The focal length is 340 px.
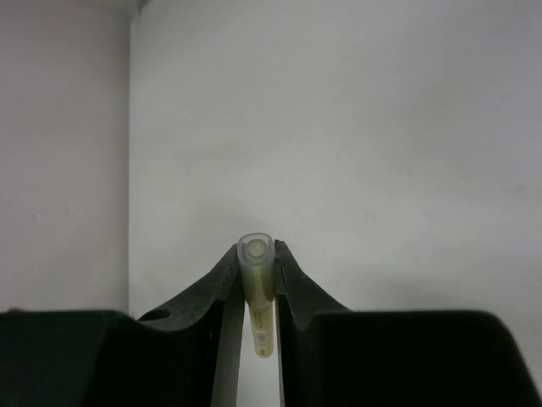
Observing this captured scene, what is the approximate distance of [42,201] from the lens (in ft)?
2.245

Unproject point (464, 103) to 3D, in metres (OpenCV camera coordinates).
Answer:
(0.130, -0.069, 0.225)

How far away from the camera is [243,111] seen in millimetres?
416

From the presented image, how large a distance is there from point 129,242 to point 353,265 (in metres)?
0.609

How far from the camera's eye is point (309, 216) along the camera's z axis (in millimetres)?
336

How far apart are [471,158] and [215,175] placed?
325 millimetres

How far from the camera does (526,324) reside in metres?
0.202

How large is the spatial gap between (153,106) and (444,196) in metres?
0.555

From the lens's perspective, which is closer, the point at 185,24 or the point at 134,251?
the point at 185,24

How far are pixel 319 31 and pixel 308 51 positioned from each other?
2.0 centimetres

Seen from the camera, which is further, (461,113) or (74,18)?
(74,18)

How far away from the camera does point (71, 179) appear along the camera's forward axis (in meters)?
0.715

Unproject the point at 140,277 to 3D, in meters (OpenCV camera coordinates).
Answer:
(-0.282, 0.152, 0.709)

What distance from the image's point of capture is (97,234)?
0.754 m

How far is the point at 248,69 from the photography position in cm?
40.7

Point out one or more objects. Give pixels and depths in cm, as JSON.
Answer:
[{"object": "marker", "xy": [256, 275], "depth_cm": 12.7}]

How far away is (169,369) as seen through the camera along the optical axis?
0.050 meters

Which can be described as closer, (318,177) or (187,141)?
(318,177)
